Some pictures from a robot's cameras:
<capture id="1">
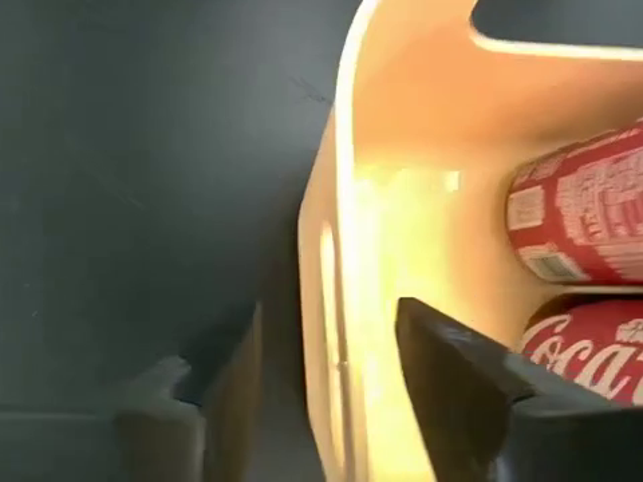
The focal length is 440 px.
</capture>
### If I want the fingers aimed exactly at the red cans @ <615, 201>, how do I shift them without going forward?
right 104 mm, up 16 mm

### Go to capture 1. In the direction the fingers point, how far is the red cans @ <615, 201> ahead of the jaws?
51 mm

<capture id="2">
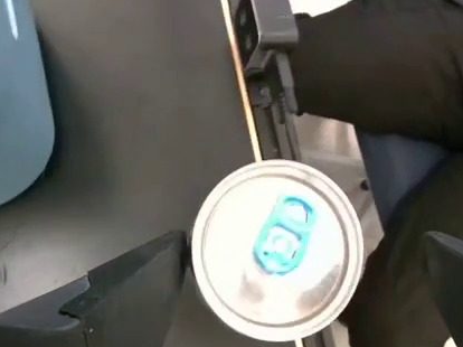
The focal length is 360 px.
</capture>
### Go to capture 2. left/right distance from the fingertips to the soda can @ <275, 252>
left 9 mm

